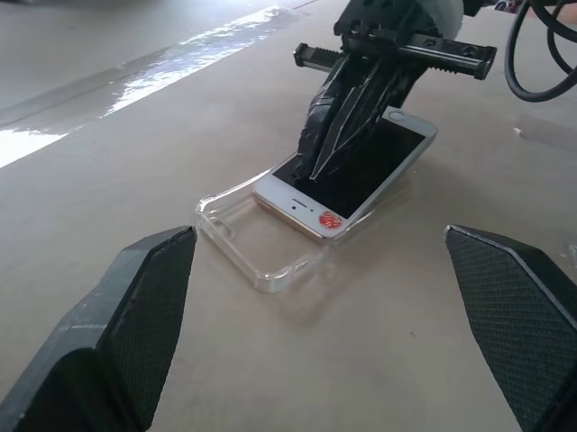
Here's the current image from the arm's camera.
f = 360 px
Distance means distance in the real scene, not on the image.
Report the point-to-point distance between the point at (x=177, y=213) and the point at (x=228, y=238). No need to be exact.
3 cm.
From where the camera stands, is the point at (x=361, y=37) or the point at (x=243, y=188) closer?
The point at (x=361, y=37).
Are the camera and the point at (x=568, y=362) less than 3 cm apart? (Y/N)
N.
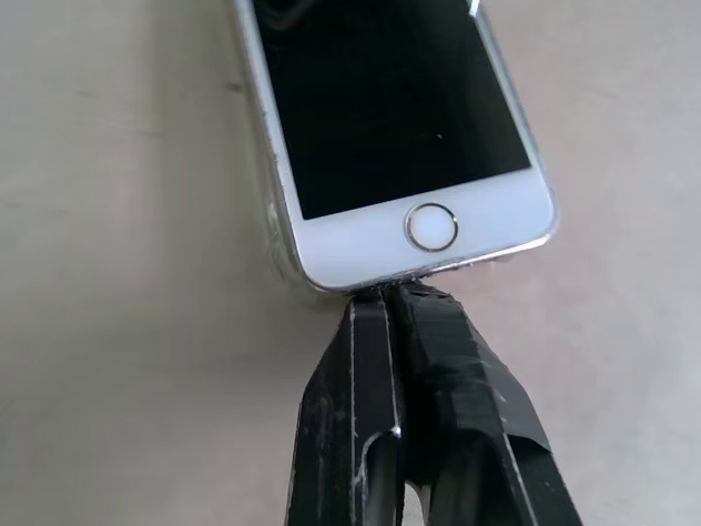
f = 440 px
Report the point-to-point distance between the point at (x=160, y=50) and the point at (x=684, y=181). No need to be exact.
15 cm.
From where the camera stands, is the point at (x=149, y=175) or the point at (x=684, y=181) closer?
The point at (x=149, y=175).
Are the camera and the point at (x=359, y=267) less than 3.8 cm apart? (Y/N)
N.
